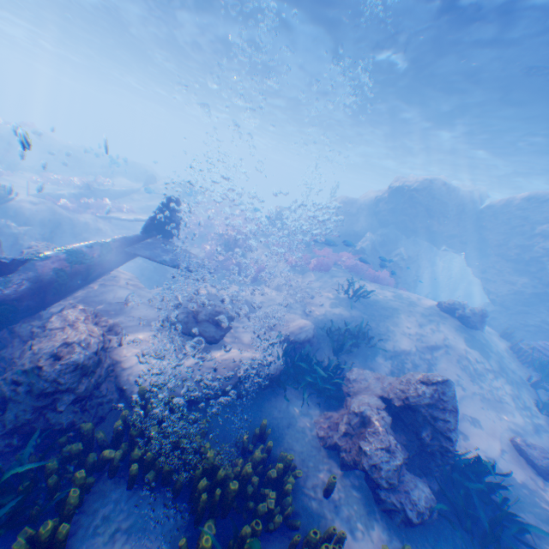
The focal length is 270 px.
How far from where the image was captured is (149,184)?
2478 cm

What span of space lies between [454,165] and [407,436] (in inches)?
1145

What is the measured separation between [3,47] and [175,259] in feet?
222

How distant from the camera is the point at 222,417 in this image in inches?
236

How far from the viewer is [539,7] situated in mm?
8633

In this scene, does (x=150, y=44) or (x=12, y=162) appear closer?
(x=12, y=162)

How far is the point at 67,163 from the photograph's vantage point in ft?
61.5

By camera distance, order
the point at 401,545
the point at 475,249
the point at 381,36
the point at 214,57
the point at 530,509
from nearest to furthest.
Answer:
the point at 401,545
the point at 530,509
the point at 381,36
the point at 475,249
the point at 214,57

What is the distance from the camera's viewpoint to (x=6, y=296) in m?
5.43

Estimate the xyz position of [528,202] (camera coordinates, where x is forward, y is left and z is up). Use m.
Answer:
(15.86, -14.69, 4.14)

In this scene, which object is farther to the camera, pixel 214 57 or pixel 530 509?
pixel 214 57

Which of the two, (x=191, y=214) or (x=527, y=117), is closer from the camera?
(x=527, y=117)

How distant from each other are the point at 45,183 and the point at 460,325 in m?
28.6

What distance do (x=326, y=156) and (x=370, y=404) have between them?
44595 millimetres

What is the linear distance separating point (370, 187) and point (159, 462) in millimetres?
67526

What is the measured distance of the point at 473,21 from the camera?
9.95 meters

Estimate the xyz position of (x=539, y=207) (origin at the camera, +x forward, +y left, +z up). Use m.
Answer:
(15.41, -14.91, 3.78)

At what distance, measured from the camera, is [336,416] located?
6641 mm

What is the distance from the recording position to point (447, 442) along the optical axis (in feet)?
18.9

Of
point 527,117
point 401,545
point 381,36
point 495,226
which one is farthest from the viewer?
point 495,226

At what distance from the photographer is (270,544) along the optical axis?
13.5 ft

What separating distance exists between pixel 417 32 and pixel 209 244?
49.5ft

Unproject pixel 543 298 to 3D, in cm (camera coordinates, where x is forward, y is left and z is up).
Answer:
(1505, -1474, -134)
